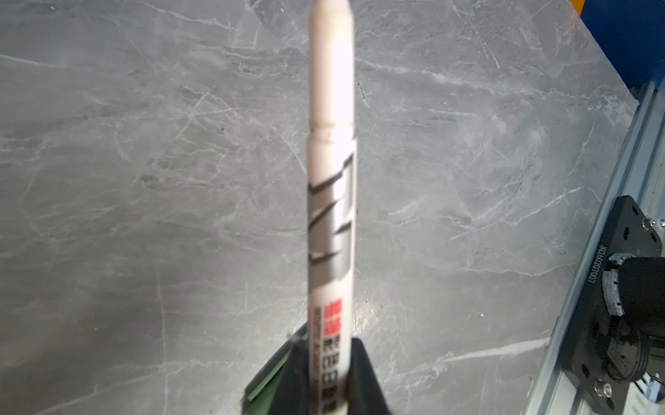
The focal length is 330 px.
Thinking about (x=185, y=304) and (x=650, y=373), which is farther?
(x=650, y=373)

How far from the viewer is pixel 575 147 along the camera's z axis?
1.095 ft

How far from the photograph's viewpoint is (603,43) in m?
0.439

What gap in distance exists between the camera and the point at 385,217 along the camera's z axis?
0.737 feet

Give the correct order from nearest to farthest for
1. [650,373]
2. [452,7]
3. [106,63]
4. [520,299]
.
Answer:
1. [106,63]
2. [520,299]
3. [452,7]
4. [650,373]

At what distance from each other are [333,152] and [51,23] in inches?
7.40

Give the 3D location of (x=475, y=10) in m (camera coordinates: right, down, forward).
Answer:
(0.138, -0.178, 0.301)

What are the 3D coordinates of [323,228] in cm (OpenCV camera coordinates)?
(-0.2, 0.4, 6.7)

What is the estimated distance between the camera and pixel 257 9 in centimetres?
20.5

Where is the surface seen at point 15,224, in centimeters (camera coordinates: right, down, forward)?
(-13.8, 0.7, 14.4)

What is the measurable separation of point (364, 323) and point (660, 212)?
0.405 meters

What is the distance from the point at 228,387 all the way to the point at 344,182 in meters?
0.148

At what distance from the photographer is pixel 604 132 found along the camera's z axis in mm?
361

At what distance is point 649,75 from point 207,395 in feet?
2.002

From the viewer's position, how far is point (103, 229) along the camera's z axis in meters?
0.157

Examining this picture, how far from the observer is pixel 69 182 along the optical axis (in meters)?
0.153

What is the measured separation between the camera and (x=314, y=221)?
6.7 cm

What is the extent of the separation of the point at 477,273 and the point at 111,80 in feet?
0.861

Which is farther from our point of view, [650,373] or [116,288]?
[650,373]

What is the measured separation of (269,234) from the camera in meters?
0.190

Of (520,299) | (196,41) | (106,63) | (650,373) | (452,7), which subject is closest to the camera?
(106,63)

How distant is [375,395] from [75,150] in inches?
6.61
